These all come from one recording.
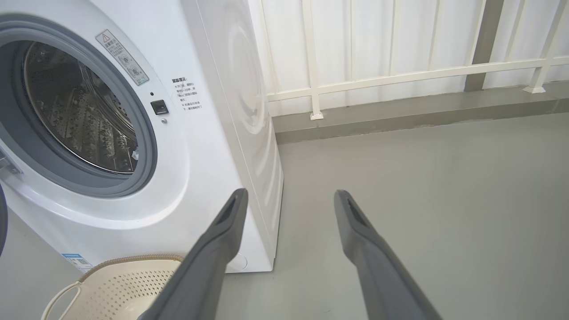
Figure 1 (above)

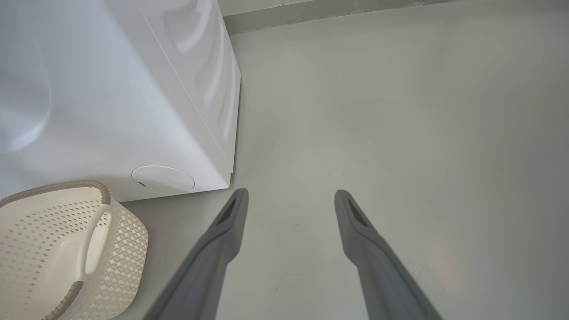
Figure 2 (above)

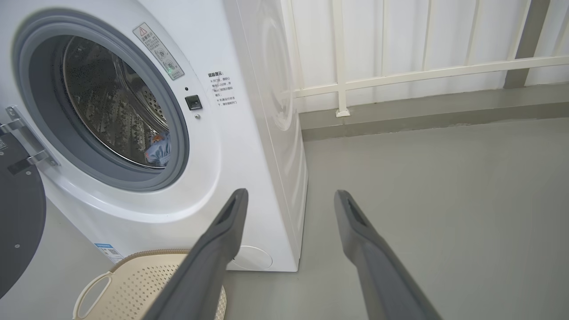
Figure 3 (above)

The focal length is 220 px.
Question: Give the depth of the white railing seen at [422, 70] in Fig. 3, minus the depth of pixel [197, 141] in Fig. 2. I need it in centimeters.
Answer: 63.5 centimetres

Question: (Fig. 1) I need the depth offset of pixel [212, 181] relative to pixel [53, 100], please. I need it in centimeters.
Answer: -9.6 centimetres

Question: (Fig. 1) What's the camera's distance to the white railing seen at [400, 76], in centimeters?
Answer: 100.5 centimetres

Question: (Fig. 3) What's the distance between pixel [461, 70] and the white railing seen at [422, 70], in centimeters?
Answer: 15.8 centimetres

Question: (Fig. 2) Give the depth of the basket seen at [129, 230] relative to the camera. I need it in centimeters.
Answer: 35.5 centimetres

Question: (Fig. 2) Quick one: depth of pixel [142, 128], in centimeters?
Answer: 28.9 centimetres

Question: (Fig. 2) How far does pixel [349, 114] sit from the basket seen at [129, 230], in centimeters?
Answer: 49.8 centimetres

